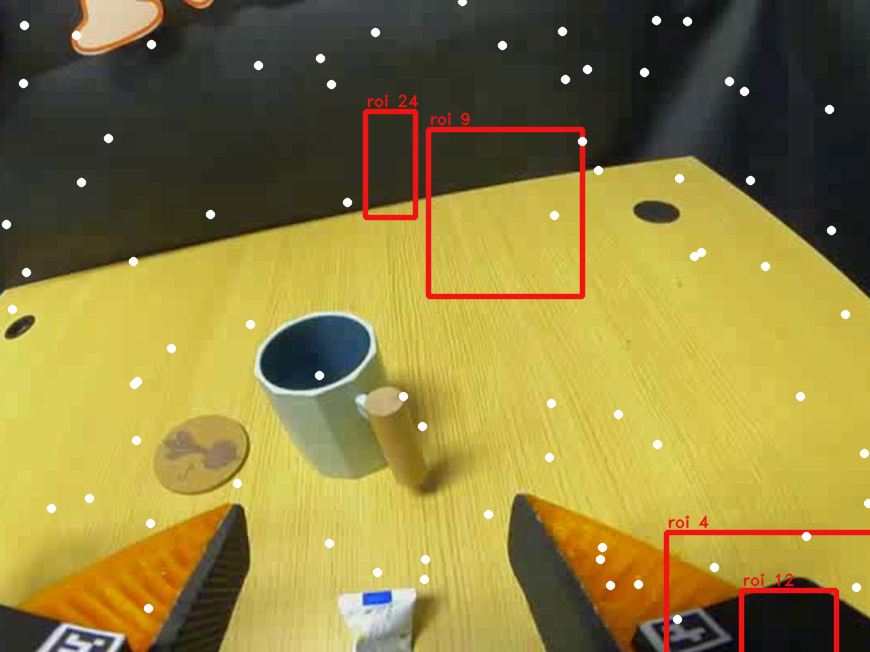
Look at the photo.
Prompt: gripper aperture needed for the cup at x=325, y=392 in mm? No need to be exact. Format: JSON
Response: {"result_mm": 68}

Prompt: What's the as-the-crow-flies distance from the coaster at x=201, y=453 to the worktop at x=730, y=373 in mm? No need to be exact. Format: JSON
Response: {"result_mm": 434}

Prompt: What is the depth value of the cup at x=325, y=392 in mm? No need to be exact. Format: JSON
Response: {"result_mm": 301}

